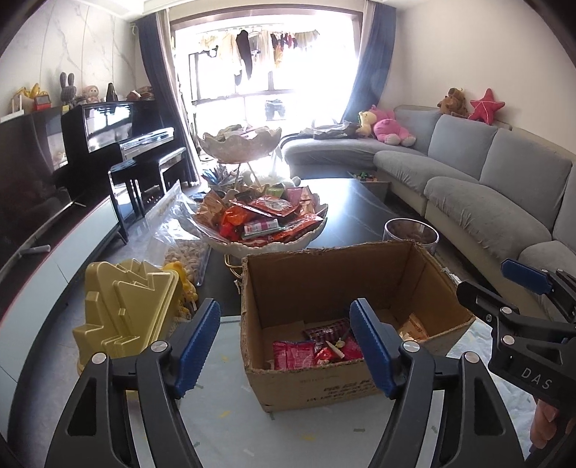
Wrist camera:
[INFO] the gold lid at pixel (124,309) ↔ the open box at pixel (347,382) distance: 24.8 cm
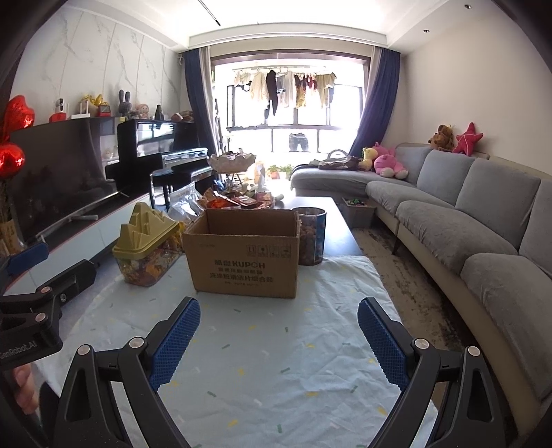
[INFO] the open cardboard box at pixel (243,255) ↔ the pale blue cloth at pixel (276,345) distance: 17.5 cm
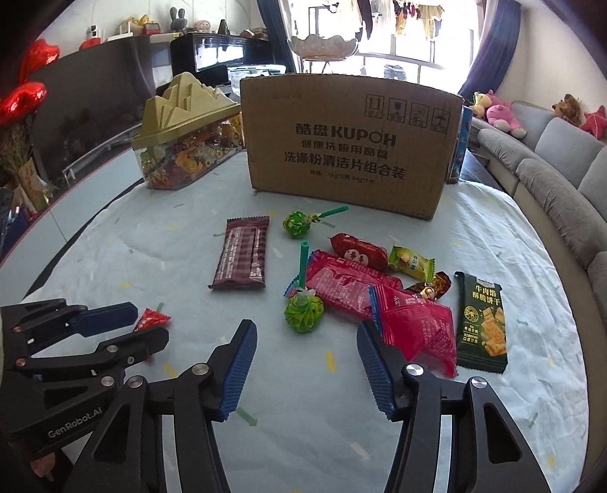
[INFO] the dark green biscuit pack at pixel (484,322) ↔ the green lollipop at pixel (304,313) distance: 13.9 cm
